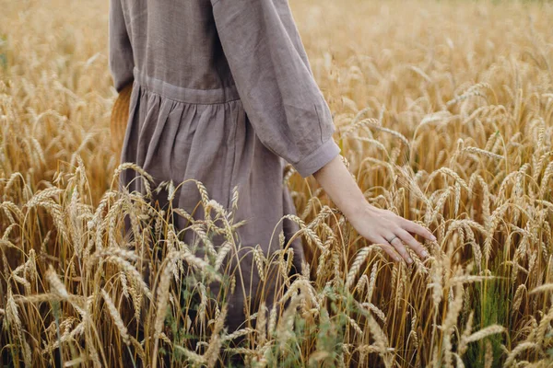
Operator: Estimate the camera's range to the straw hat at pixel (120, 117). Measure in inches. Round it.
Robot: 76 in
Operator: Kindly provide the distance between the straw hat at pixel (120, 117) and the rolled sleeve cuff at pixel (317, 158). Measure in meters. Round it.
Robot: 0.67 m
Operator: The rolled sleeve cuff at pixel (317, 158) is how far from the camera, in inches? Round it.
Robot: 60 in
